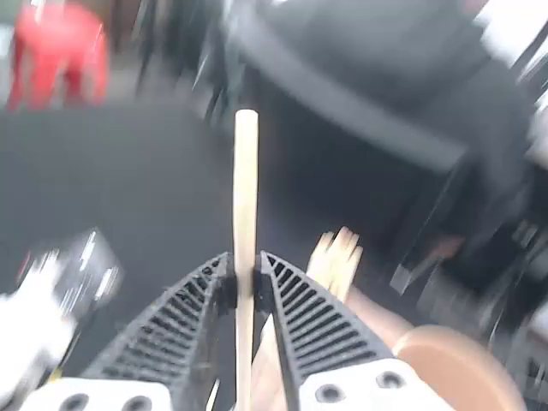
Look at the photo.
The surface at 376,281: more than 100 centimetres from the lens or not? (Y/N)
N
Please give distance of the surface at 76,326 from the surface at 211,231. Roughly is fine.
Around 19 centimetres, point to point.
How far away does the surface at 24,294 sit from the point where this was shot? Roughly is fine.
Around 36 centimetres.
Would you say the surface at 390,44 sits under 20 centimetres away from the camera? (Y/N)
N
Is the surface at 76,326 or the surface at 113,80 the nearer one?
That would be the surface at 76,326.
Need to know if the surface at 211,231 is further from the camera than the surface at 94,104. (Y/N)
N
